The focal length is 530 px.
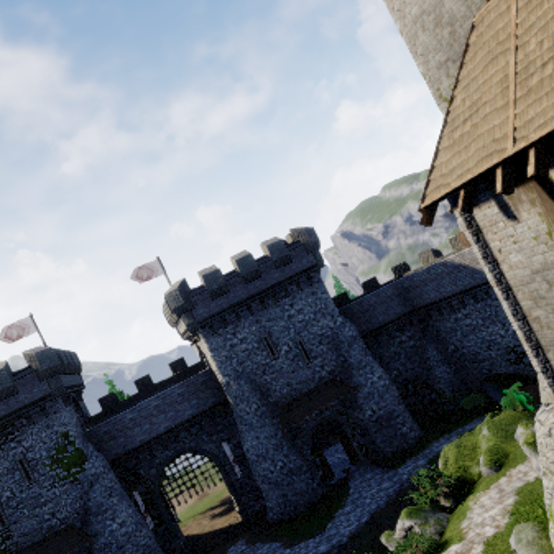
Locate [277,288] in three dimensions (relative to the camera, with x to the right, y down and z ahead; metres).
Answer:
(-0.03, 0.91, 37.68)

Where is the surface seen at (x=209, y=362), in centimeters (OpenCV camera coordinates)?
(-501, 641, 3868)

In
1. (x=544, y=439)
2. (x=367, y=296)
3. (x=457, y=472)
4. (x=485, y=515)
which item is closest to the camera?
(x=544, y=439)

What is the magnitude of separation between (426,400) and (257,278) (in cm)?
1659

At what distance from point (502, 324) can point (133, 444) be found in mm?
27297

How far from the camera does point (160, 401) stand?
3761 cm

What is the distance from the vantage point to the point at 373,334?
134 ft

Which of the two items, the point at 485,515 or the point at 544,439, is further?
the point at 485,515

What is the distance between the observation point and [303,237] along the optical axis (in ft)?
126

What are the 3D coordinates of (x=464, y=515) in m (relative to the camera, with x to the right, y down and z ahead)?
(7.22, 9.24, 20.18)

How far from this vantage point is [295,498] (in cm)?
3460

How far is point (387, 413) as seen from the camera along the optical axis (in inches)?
1469

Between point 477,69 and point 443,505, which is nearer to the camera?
point 477,69

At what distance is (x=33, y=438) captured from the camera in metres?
32.9

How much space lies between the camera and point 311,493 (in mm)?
35080

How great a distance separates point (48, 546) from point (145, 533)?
18.9ft

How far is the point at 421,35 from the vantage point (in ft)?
51.9

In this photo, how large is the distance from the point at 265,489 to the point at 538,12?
32.4 meters

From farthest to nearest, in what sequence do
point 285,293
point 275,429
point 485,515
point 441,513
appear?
point 285,293
point 275,429
point 441,513
point 485,515

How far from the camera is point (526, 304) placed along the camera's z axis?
12.1 metres

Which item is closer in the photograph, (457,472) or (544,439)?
(544,439)

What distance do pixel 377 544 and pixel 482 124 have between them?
22.2m

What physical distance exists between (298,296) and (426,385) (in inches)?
497
